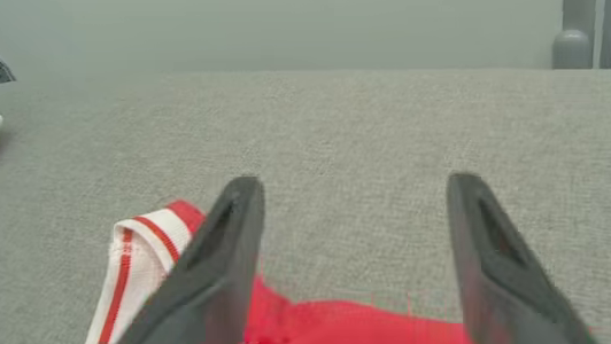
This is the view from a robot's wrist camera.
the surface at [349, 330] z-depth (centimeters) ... 19.6
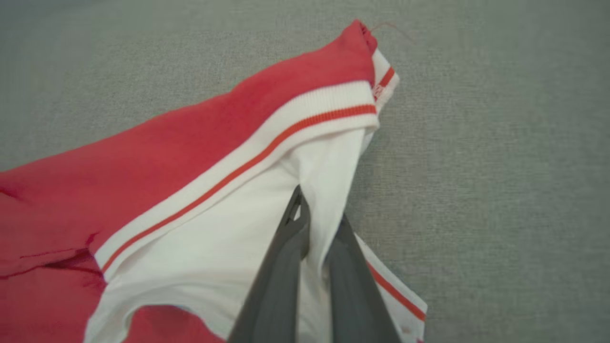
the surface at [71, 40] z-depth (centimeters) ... 24.6
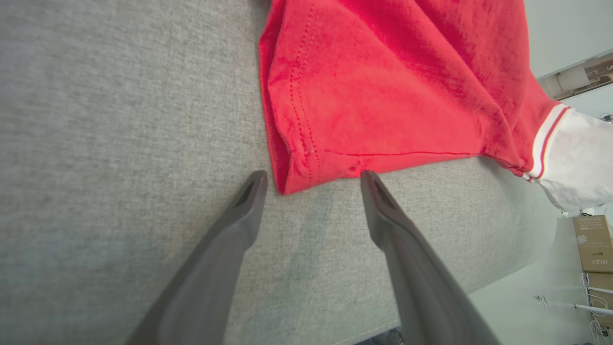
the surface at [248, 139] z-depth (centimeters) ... 10.1
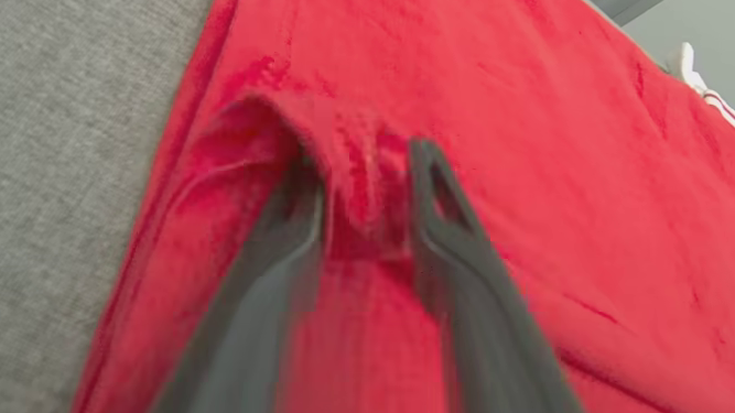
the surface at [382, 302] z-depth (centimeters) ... 12.1
